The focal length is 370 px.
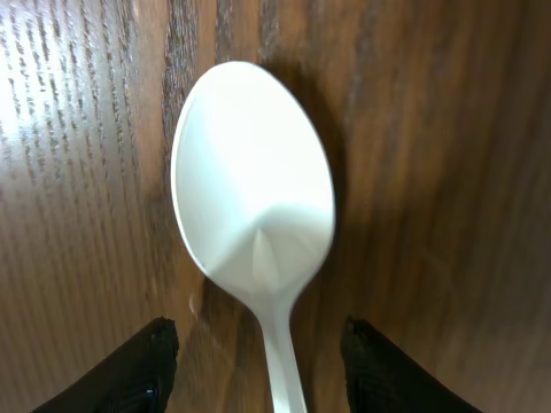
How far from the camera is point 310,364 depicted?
12.5cm

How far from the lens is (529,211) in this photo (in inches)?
4.28

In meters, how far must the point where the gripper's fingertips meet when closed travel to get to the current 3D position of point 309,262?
0.025

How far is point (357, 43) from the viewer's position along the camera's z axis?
0.288ft

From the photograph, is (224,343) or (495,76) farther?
(224,343)

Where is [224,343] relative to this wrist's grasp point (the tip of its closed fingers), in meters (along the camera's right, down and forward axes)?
(-0.010, 0.010, 0.024)

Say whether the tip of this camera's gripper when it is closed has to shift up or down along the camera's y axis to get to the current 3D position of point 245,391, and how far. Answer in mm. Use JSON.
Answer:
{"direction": "down", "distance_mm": 30}

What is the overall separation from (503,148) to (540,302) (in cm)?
5.6

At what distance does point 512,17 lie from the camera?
0.290 ft

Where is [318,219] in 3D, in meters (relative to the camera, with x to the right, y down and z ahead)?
(0.011, 0.003, 0.094)

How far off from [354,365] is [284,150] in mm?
52

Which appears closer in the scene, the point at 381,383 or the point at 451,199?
the point at 381,383

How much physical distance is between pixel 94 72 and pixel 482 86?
3.70 inches

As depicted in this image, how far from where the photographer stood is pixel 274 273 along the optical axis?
10.1 centimetres

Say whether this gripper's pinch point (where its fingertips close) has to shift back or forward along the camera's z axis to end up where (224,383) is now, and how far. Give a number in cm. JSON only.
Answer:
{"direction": "forward", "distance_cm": 3.1}

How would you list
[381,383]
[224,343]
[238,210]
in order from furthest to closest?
1. [224,343]
2. [238,210]
3. [381,383]

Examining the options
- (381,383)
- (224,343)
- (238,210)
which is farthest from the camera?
(224,343)

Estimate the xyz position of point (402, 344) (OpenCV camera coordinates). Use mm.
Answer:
(41, 45, 124)

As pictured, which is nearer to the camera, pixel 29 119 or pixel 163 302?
pixel 29 119

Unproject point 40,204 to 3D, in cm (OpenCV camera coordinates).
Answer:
(-6.4, 0.0, 9.7)

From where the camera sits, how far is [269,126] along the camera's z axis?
8.4 cm

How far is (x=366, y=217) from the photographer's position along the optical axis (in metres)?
0.105

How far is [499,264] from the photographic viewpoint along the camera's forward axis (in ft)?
0.377

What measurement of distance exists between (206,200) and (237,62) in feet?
0.106

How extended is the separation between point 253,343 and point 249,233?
4.5cm

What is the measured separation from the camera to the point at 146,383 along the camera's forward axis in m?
0.074

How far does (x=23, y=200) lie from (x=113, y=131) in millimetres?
32
